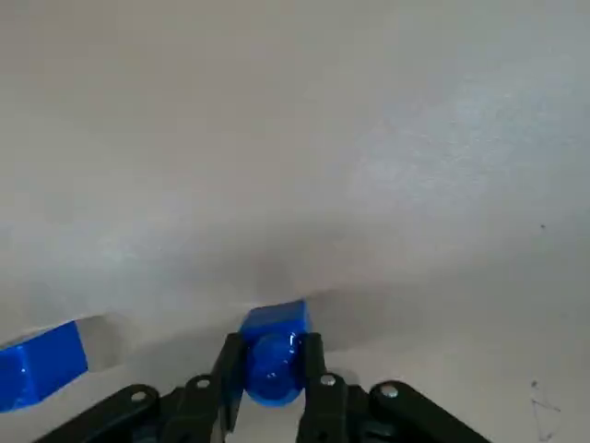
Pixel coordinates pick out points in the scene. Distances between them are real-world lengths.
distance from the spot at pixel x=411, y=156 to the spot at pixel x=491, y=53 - 64 millimeters
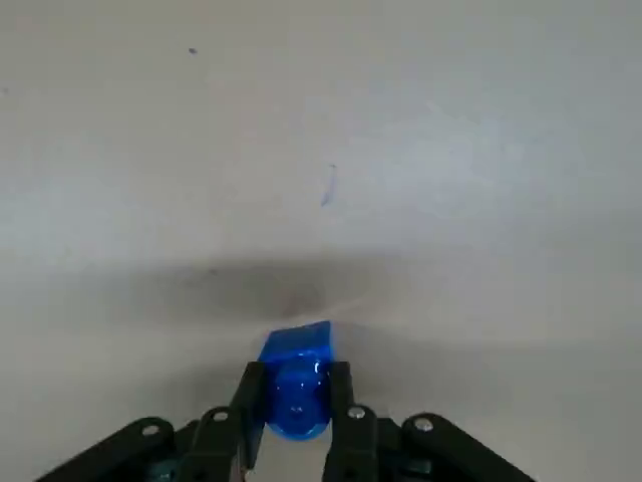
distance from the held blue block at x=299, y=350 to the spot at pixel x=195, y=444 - 66 millimeters
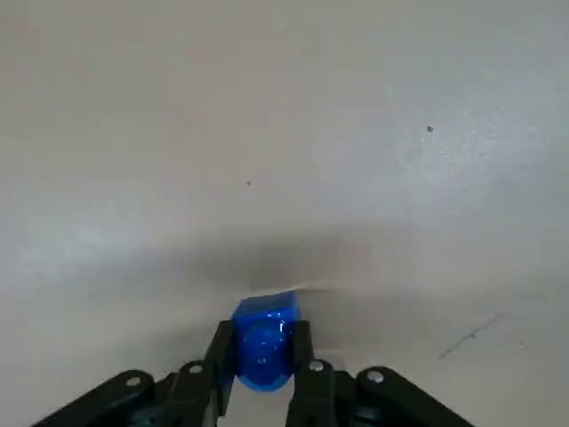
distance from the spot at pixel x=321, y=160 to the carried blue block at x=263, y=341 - 102 millimeters
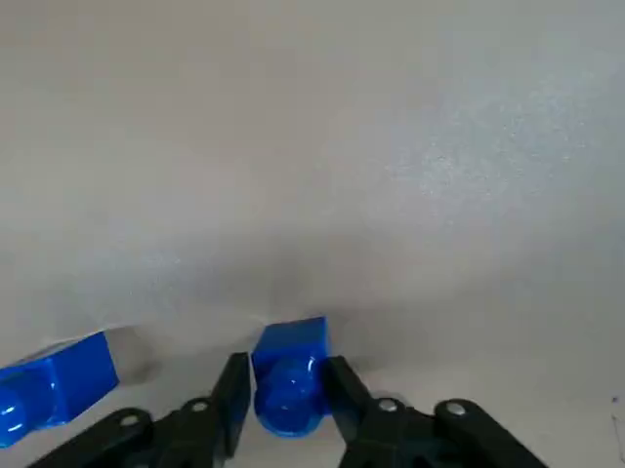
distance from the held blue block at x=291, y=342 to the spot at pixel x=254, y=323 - 38 millimeters
